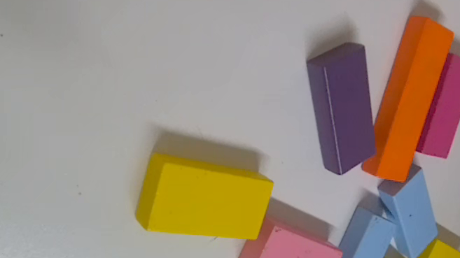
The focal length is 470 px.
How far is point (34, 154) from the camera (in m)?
0.178
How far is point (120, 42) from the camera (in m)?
0.183
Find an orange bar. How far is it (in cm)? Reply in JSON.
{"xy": [422, 54], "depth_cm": 26.6}
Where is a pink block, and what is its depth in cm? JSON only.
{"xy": [459, 71], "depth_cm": 28.9}
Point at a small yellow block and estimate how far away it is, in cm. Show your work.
Pixel: (198, 199)
Opposite edges: (142, 189), (265, 214)
Apparent size = sqrt((265 - 142)^2 + (214 - 189)^2) = 126 px
Real size: about 6.1 cm
Distance from the camera = focal length * real size / apparent size = 470 * 6.1 / 126 = 22.8 cm
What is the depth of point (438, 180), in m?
0.336
